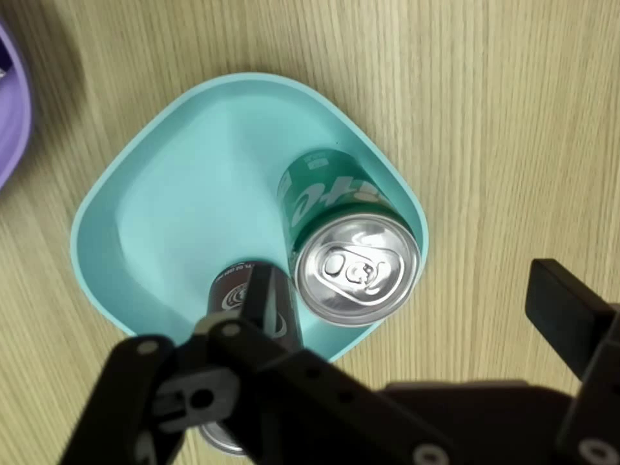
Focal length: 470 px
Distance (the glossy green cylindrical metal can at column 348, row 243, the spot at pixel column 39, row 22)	0.195 meters
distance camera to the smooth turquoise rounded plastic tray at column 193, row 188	0.284 meters
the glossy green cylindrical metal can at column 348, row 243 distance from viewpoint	0.193 meters
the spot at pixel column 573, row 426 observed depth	0.073 meters
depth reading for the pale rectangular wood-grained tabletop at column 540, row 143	0.300 meters
